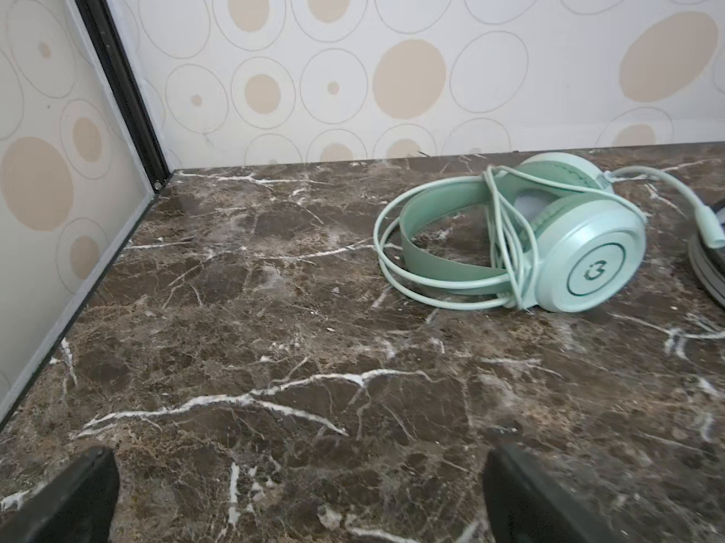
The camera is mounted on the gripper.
### The mint-green headphones near (522, 235) — depth?
It's roughly 35.4 centimeters from the lens.

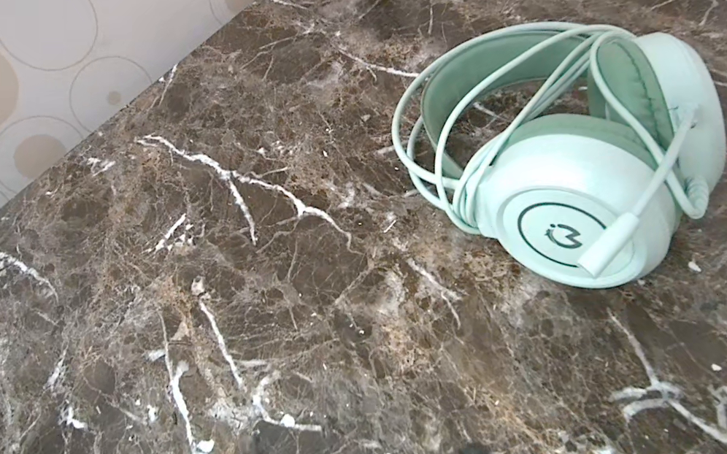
### The mint-green headphones near (574, 183) — depth?
It's roughly 24.3 centimeters from the lens.

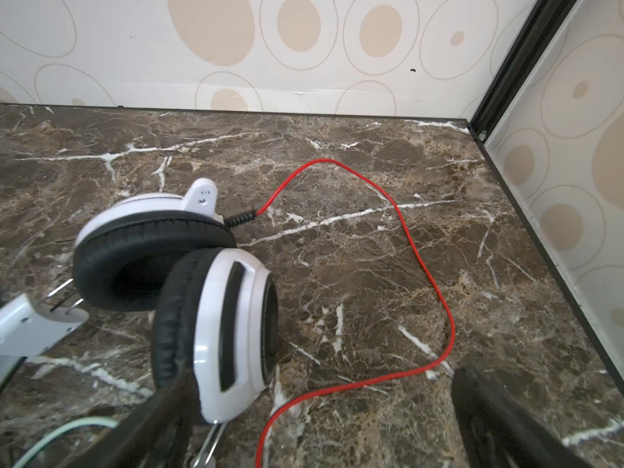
### The surface at (529, 277) — depth?
It's roughly 25.9 centimeters from the lens.

